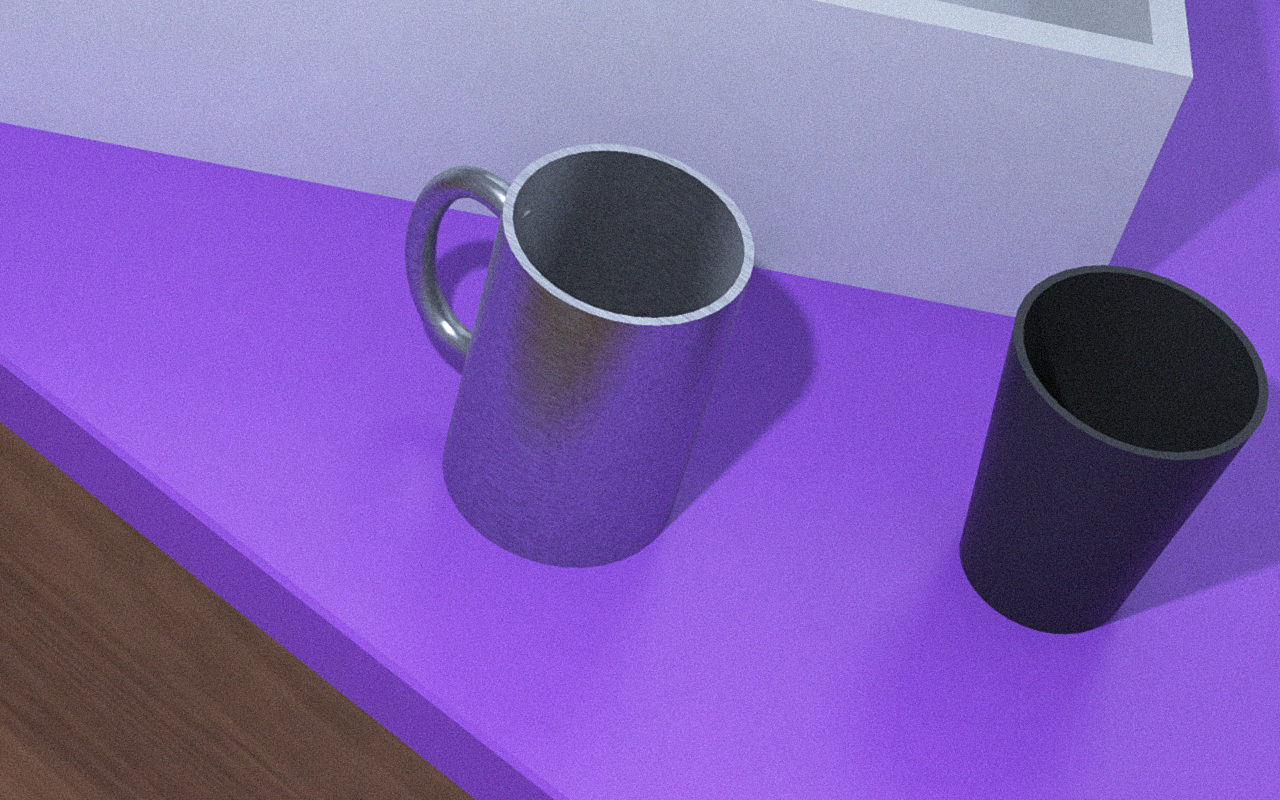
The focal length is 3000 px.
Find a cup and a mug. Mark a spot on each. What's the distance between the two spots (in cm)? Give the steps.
Cup: pixel (1080, 485), depth ≈ 90.5 cm
Mug: pixel (568, 372), depth ≈ 88.0 cm
Offset across the image ≈ 15.8 cm
Depth offset = 90.5 - 88.0 = 2.5 cm
Straight-line distance = √(offset across the image² + depth offset²) = √(15.8² + 2.5²) = 16.0 cm
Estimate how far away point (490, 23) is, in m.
0.981
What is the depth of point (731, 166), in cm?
102.0
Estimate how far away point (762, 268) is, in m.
1.054
